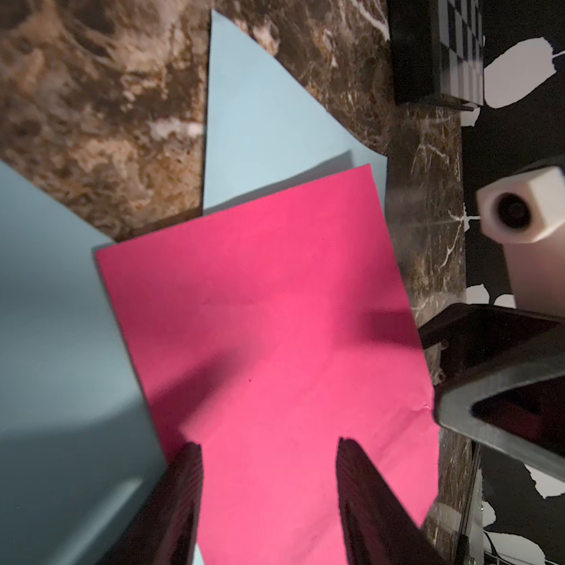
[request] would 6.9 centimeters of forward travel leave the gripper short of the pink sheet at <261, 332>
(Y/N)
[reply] N
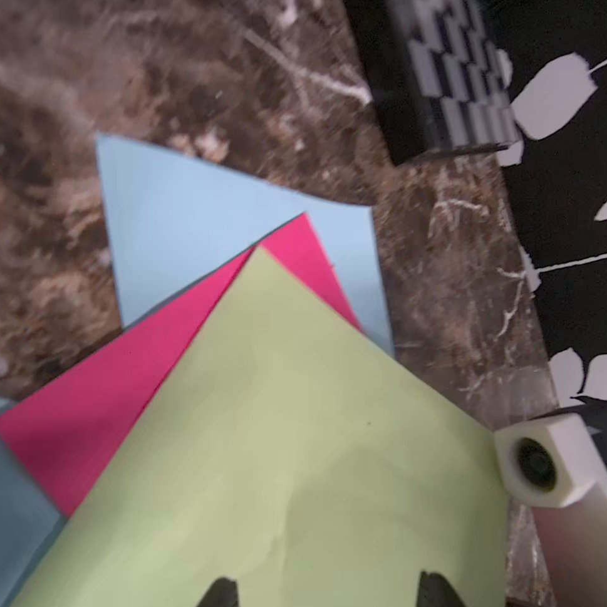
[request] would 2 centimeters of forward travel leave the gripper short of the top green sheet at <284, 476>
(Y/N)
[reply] Y
